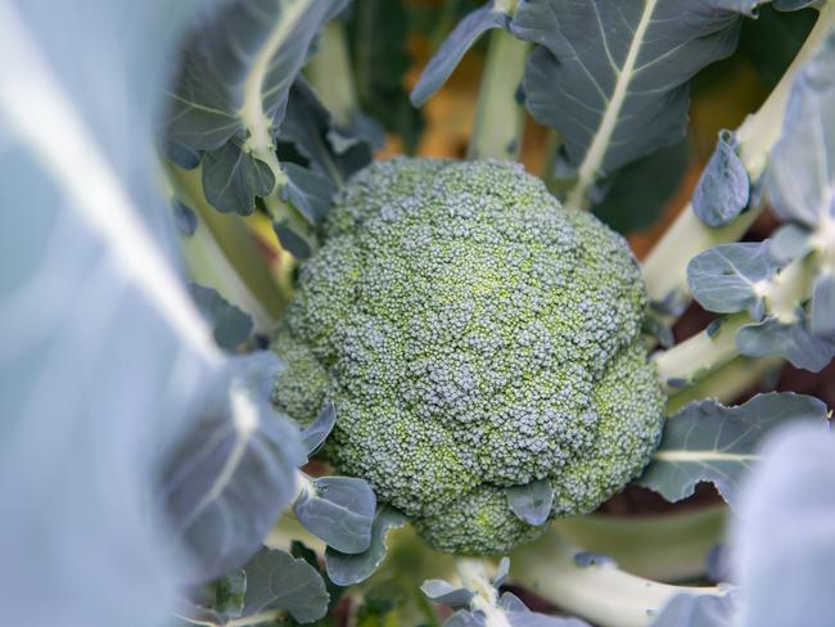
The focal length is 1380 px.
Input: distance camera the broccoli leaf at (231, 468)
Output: 41.8 cm.
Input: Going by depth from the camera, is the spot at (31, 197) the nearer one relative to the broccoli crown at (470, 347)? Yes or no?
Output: Yes.
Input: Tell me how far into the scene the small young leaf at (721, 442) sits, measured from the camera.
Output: 51.8 cm.
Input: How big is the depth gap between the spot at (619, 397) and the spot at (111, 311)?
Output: 13.9 cm.
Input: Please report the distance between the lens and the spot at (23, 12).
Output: 37.6 cm.
